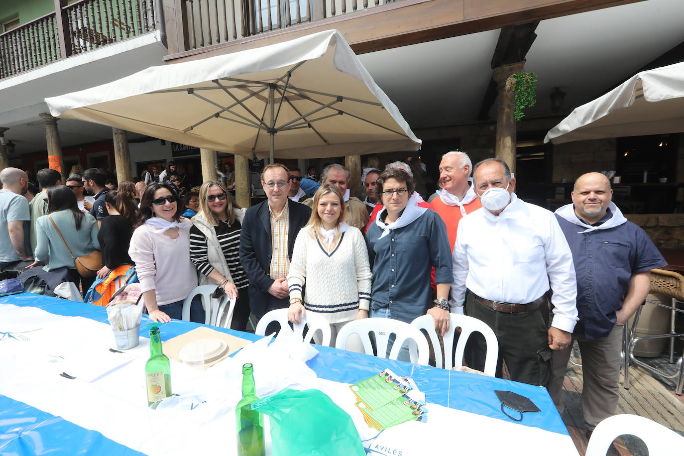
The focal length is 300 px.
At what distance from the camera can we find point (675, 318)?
3.08 metres

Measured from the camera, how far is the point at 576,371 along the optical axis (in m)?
2.94

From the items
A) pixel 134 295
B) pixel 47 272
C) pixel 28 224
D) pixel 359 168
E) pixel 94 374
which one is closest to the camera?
pixel 94 374

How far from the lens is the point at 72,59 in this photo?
609 centimetres

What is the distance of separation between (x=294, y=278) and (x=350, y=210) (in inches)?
49.3

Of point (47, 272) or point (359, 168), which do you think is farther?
point (359, 168)

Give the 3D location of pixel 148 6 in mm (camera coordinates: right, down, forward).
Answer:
(-3722, -4258, 5852)

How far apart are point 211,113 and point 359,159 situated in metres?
3.25

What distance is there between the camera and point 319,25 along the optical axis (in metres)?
4.17

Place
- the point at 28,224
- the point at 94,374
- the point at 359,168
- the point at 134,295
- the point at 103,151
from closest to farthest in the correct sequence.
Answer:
the point at 94,374
the point at 134,295
the point at 28,224
the point at 359,168
the point at 103,151

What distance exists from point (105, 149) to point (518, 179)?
48.4 feet

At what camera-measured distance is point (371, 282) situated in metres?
2.18

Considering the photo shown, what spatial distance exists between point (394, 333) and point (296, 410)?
1.24m

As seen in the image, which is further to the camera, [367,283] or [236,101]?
[236,101]

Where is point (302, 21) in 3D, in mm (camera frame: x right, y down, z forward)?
(-706, -3679, 5422)

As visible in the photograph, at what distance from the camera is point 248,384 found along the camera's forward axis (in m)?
0.95

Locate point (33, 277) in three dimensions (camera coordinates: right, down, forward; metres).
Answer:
(-2.92, 0.47, 2.88)

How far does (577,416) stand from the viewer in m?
2.34

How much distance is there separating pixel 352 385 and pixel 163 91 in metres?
2.29

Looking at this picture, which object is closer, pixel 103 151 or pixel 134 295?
pixel 134 295

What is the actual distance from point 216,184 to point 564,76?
6359 millimetres

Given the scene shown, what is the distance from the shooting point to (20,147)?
13539mm

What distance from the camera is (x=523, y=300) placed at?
182 cm
